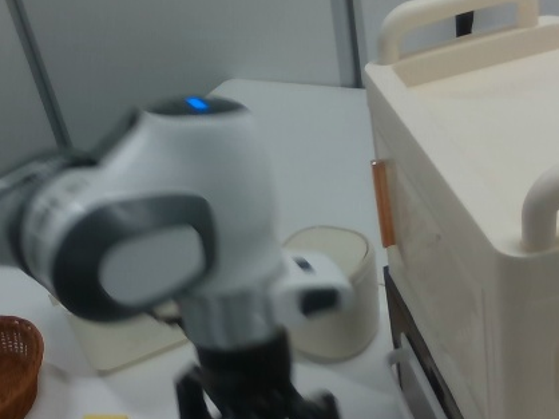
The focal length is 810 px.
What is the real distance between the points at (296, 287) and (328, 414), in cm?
10.8
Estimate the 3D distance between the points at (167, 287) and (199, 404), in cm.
21.5
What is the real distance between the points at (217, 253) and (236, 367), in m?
0.10
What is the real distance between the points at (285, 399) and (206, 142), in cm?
22.1
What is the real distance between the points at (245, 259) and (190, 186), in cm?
7.1
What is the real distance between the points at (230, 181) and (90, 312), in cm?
12.6
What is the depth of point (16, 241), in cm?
55.8
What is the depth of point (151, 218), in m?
0.51
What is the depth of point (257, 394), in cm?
61.4
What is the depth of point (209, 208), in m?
0.54
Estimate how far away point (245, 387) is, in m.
0.61
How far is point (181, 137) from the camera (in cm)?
52.3
